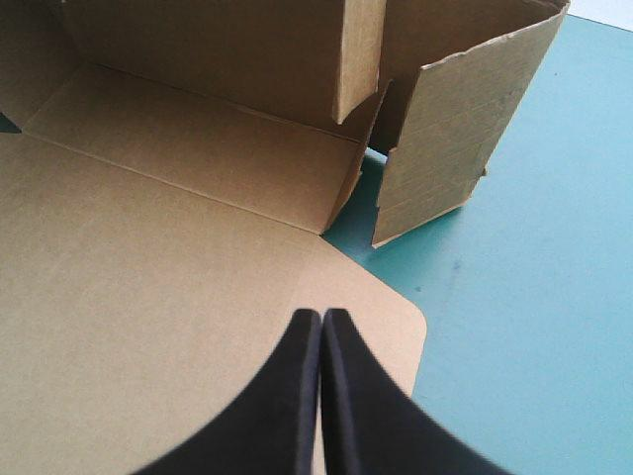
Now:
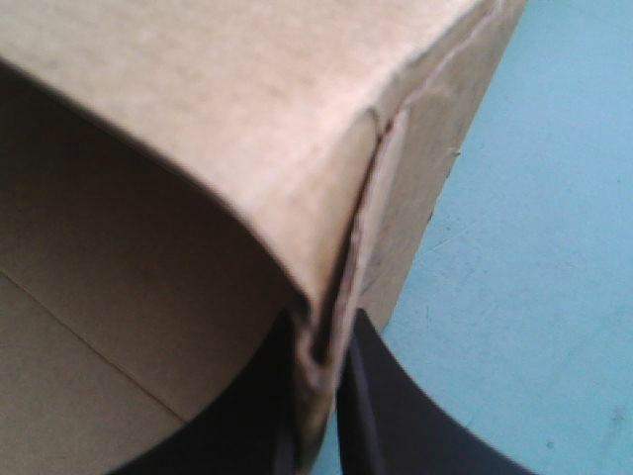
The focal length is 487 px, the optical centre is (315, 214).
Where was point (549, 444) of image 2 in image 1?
[414, 285]
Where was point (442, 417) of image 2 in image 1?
on the gripper
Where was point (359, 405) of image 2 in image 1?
on the gripper
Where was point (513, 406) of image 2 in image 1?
[390, 269]
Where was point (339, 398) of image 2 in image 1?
on the gripper
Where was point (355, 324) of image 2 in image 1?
on the gripper
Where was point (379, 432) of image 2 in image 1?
on the gripper
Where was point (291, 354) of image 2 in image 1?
on the gripper
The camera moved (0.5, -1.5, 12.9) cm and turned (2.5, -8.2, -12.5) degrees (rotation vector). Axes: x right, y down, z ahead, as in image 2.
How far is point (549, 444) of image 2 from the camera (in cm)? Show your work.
Same point in image 1: (414, 285)
Lens distortion: small
Without the rotation = (414, 285) rotated by (-2.5, 8.2, 12.5) degrees = (469, 338)
Disparity in y = 338 − 444 = -106 px
Pixels from centre = 338 − 214 = 124 px
Depth = (focal length × move down − pixels from centre × move ahead) / disparity = (487 × (-1.5) − 124 × 12.9) / (-106) = (-730.5 − 1599.6) / (-106) = -2330.1 / (-106) = 22.0 cm
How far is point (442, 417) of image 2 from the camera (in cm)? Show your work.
Same point in image 1: it moves with the camera, so can't triangulate
Depth by eye ≈ 7.5 cm
